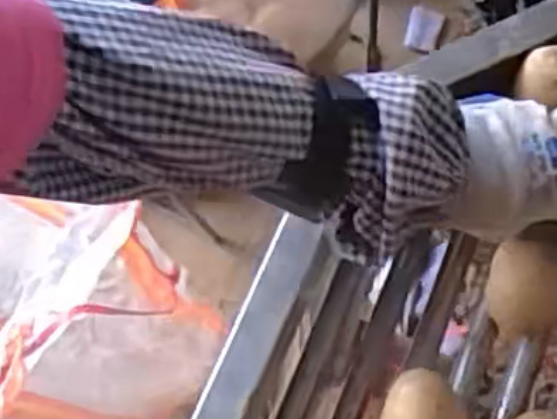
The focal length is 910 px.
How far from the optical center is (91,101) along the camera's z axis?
14.94 inches

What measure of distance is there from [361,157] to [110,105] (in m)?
0.13

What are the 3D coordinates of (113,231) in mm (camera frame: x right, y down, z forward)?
(-120, 15, 687)

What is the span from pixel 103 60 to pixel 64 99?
22 millimetres

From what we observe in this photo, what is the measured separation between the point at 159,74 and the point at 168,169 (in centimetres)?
5.7

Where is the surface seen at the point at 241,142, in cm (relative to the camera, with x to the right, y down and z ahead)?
(-1.7, -3.1, 41.3)

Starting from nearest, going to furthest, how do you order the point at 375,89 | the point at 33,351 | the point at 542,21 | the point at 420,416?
the point at 375,89
the point at 420,416
the point at 542,21
the point at 33,351

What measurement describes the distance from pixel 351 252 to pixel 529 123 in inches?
5.31

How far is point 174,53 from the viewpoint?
0.40 m

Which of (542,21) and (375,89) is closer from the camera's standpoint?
(375,89)

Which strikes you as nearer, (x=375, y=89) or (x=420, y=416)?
(x=375, y=89)

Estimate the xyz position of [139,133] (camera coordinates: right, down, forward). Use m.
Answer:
(-0.058, -0.032, 0.390)

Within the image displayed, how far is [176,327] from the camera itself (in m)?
1.12

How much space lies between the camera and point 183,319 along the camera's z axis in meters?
1.12

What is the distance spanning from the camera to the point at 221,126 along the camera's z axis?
0.41 m

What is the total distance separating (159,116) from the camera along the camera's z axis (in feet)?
1.29

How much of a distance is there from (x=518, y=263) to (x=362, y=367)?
114mm

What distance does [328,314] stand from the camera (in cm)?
56.9

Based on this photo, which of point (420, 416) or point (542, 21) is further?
point (542, 21)

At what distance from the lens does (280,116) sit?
0.43 m

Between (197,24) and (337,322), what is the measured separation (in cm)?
22.8

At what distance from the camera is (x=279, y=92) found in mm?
429

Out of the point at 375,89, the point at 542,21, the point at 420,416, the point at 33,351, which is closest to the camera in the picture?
the point at 375,89
